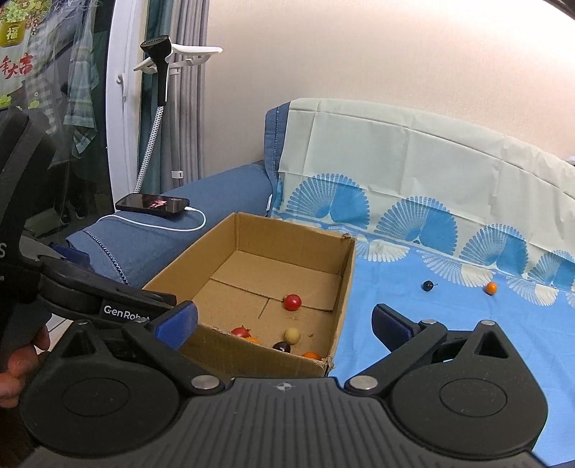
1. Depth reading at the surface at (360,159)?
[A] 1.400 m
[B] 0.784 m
B
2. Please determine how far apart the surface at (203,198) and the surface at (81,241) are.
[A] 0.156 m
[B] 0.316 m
B
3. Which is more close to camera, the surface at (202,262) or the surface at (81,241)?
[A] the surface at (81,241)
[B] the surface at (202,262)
A
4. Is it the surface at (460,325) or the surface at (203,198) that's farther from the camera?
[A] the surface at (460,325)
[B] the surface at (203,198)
B
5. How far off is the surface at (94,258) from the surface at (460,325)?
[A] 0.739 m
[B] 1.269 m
A
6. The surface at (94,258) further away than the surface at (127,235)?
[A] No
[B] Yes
A
